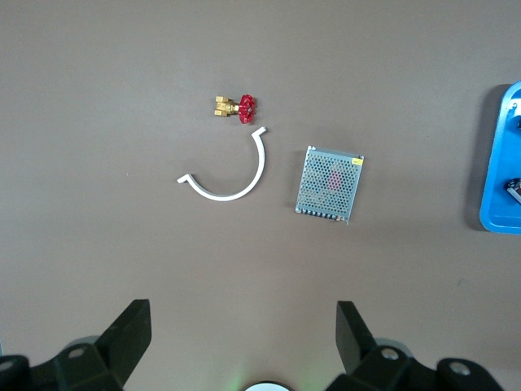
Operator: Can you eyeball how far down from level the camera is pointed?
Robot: Around 78 deg
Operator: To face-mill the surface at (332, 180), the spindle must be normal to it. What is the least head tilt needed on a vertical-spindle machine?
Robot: Around 4 deg
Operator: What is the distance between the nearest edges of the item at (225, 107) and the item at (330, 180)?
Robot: Around 14 cm
